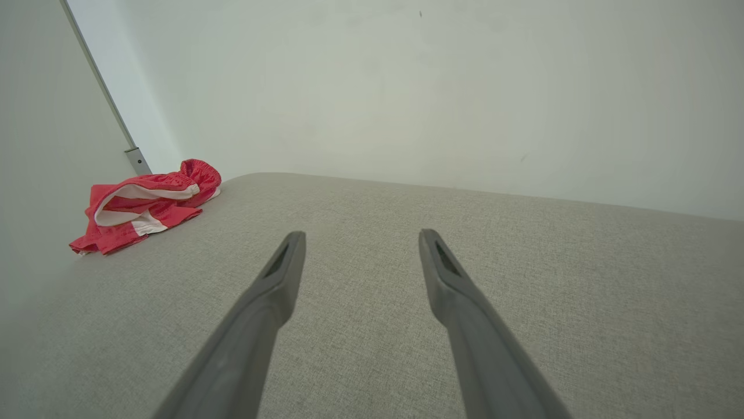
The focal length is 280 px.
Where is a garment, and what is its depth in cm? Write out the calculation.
Pixel: (145, 204)
Edges: (132, 178), (153, 233)
Apparent span = sqrt((153 - 132)^2 + (233 - 178)^2) = 59 px
Actual span: about 8.1 cm
Distance = focal length * actual span / apparent span = 280 * 8.1 / 59 = 38.4 cm
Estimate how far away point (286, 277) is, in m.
0.09
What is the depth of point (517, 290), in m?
0.23
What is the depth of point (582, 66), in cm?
39.6
